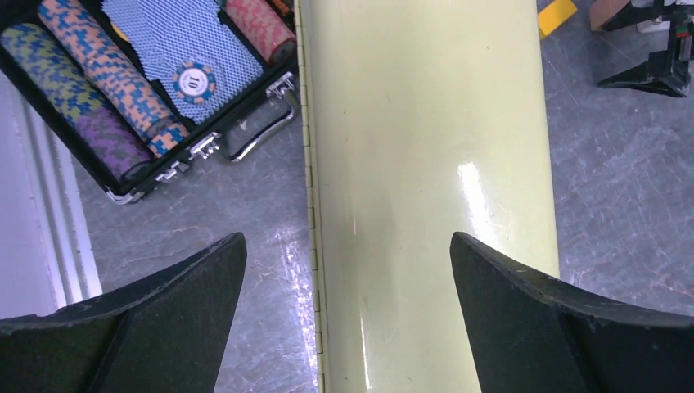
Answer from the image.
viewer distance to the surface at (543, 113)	0.213 m.
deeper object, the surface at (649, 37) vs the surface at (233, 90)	The surface at (649, 37).
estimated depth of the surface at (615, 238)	0.406 m.
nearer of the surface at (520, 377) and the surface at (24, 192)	The surface at (520, 377).
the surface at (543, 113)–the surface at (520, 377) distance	0.173 m.
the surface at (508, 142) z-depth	0.204 m.
